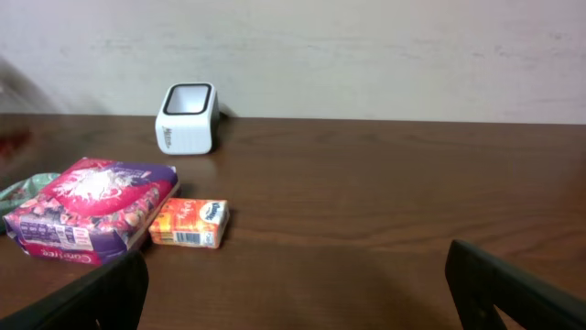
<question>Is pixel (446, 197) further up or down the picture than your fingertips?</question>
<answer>up</answer>
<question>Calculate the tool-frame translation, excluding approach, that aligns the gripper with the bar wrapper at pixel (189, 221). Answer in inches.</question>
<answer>4.1 inches left, 4.3 inches down</answer>
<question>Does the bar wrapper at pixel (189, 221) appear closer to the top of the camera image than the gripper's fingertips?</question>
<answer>yes</answer>
